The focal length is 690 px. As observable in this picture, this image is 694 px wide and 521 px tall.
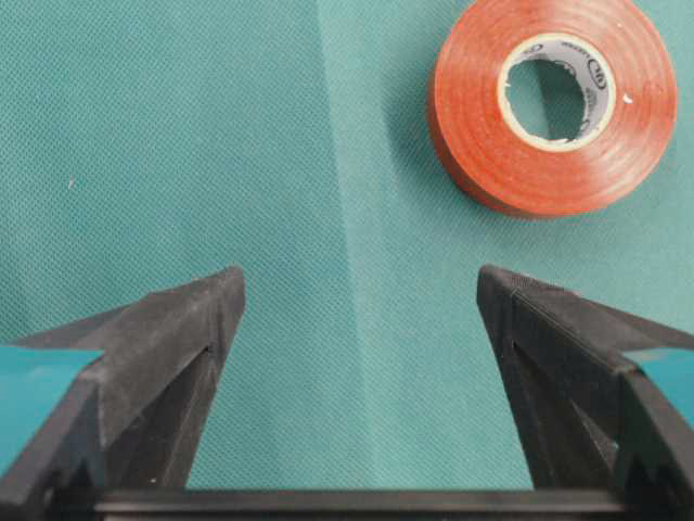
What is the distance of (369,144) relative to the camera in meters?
0.23

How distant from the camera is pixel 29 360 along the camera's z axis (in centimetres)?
9.8

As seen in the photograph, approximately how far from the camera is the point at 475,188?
0.690 ft

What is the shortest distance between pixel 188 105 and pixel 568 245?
0.433 ft

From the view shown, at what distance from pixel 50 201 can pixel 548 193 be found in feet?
0.51

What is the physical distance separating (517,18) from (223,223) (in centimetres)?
11.0

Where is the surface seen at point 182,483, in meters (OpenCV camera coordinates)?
(-0.030, 0.045, 0.136)

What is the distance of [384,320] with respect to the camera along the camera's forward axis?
22.2cm

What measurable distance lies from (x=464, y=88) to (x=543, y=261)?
2.45 inches

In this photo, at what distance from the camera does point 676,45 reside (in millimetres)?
231

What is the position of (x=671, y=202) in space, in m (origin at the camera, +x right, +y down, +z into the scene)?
(0.111, -0.018, 0.228)

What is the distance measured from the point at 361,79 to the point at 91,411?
159 mm

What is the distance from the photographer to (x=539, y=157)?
0.21 meters

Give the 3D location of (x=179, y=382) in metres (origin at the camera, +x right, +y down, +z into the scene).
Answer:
(-0.031, 0.026, 0.139)

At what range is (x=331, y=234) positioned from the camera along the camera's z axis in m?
0.22

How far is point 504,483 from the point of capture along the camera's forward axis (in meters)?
0.22

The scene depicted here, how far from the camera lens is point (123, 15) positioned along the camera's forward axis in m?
0.22

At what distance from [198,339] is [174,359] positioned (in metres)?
0.01
